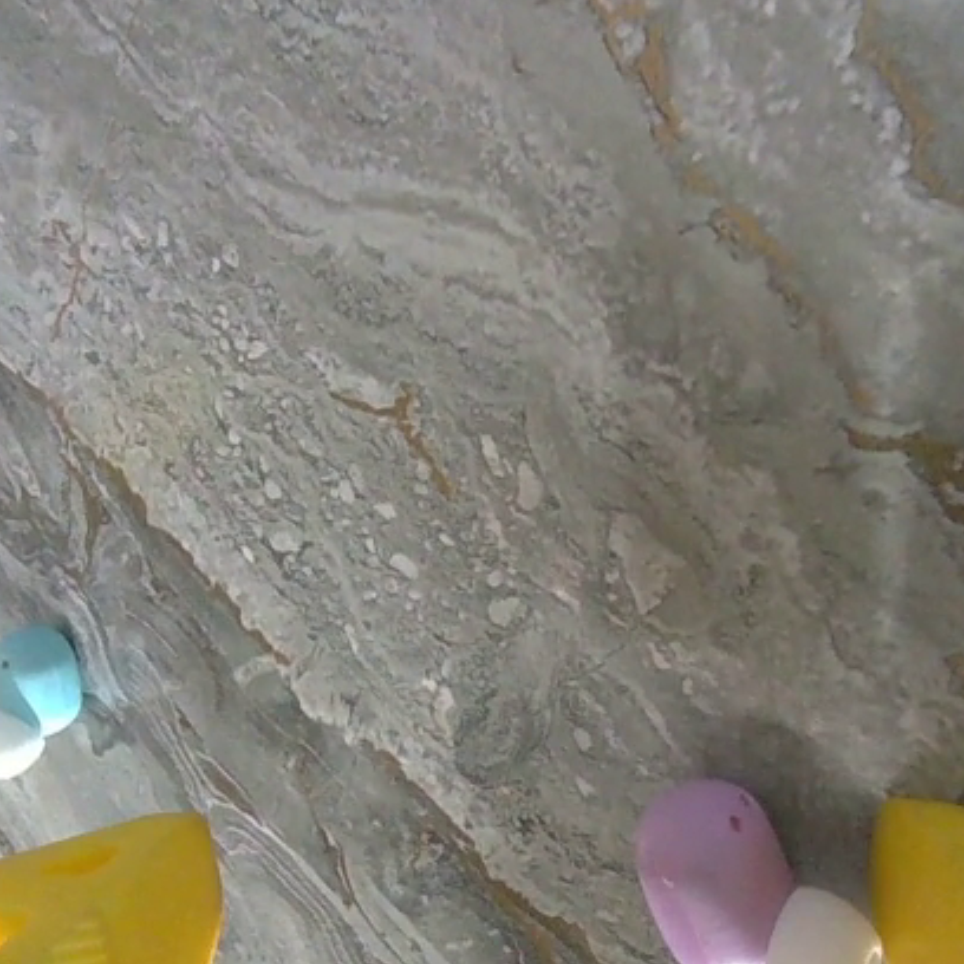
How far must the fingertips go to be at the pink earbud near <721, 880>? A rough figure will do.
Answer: 18 mm
